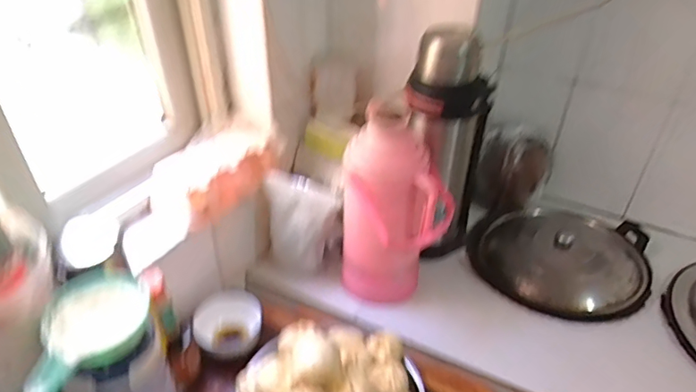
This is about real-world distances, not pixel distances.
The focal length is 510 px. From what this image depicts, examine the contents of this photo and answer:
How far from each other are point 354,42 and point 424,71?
0.225 meters

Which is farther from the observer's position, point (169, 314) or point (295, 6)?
point (295, 6)

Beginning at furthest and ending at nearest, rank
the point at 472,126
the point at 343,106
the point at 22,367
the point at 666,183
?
the point at 666,183 → the point at 343,106 → the point at 472,126 → the point at 22,367

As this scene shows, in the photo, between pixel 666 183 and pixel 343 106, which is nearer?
pixel 343 106

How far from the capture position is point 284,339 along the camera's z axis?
0.817 m

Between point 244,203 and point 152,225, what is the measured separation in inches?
6.55

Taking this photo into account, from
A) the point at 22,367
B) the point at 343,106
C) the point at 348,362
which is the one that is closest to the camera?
the point at 22,367

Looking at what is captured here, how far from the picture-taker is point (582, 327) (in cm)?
93.8

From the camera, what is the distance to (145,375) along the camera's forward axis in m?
0.663

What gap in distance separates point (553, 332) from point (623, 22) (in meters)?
0.652

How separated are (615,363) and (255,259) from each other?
0.729 meters

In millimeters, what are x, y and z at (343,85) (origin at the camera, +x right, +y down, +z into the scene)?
(-8, -224, 1086)

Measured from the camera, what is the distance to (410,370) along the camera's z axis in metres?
0.808

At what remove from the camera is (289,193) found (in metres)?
0.945

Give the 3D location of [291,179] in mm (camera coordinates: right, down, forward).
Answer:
(-103, -27, 953)

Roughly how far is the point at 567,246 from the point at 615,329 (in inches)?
7.92

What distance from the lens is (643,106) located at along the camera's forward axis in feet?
3.807

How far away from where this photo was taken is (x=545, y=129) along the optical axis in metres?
1.216

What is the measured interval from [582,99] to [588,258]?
18.29 inches

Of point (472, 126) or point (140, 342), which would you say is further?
point (472, 126)

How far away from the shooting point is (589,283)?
3.335ft

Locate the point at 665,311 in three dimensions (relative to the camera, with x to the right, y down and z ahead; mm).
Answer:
(630, 229, 973)

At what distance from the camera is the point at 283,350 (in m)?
0.800
